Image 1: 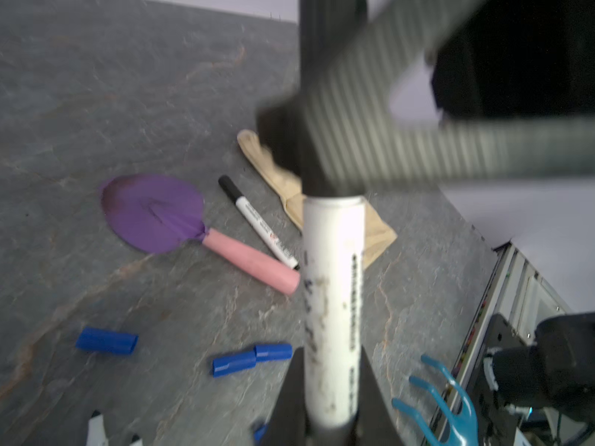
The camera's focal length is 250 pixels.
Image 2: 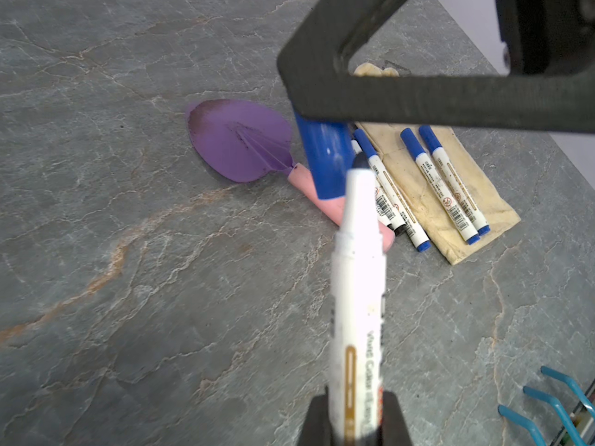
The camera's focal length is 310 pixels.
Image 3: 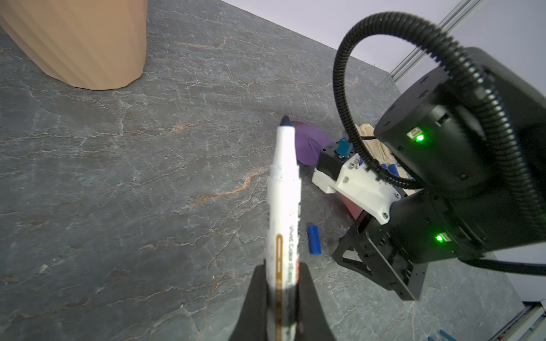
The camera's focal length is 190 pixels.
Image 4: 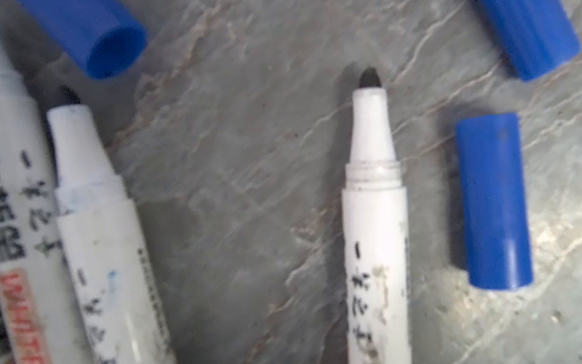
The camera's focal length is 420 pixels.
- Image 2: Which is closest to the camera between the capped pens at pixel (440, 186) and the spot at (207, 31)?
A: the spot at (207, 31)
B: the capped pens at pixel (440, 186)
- B
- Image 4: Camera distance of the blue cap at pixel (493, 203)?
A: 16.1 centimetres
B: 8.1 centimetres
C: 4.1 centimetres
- B
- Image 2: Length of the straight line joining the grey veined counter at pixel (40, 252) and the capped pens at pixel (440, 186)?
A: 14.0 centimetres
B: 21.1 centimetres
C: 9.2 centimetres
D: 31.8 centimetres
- D
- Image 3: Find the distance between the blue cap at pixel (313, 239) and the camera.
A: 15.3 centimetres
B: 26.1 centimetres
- B
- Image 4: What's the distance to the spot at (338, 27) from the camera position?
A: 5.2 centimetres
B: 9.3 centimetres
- B
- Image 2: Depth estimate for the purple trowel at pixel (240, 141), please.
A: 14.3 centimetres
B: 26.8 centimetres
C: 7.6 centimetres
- B
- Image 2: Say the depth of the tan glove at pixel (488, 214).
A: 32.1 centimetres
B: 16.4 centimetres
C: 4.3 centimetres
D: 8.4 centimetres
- A
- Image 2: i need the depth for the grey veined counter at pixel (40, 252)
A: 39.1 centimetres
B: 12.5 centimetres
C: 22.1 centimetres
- C
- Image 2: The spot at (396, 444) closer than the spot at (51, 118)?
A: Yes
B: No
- A
